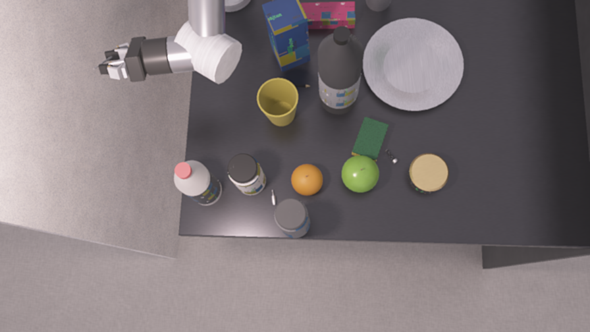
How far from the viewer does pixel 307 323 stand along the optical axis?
76.98 inches

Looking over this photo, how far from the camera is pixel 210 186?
1.094 meters

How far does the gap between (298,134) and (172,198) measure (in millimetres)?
894

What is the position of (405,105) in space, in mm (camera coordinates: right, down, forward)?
(250, -137, 1205)

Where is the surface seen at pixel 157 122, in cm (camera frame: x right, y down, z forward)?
(-45.8, -14.6, 177.5)

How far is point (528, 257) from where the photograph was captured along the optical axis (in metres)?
1.516

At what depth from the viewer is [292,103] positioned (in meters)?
1.215

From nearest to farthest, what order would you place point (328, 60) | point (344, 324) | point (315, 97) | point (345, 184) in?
point (328, 60)
point (345, 184)
point (315, 97)
point (344, 324)

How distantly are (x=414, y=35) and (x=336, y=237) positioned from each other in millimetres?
511

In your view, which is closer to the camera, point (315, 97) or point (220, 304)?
point (315, 97)

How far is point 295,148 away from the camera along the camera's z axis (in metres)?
1.216

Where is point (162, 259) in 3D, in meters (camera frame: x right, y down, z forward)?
(-0.510, 0.358, 2.041)

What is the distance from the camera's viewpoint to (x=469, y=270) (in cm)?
196.4

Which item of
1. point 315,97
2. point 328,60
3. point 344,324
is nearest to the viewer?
point 328,60

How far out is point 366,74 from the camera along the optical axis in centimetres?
122.6

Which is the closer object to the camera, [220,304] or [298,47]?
[298,47]

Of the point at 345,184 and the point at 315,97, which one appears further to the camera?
the point at 315,97

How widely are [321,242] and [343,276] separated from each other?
150 millimetres

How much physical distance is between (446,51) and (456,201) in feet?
1.158

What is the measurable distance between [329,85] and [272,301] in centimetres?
113.7

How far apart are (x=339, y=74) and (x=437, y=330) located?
4.182 feet

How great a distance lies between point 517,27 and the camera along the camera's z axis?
1.251 metres

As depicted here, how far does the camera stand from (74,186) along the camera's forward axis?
47.50 inches
